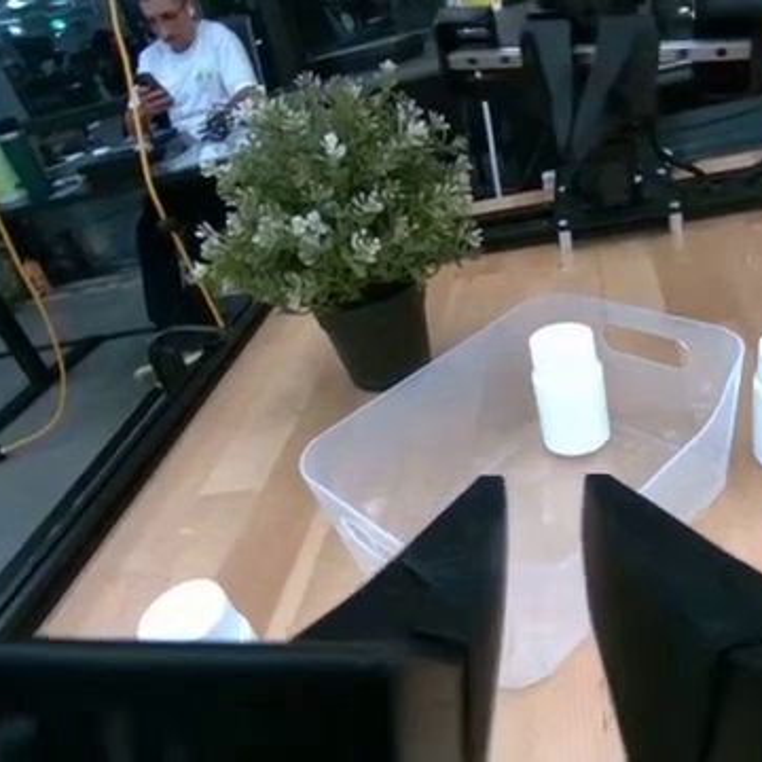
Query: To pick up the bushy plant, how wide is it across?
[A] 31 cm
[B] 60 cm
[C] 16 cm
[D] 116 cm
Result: C
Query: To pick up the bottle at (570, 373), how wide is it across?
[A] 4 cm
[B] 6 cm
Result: A
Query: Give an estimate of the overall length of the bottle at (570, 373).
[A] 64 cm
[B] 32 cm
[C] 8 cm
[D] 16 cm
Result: C
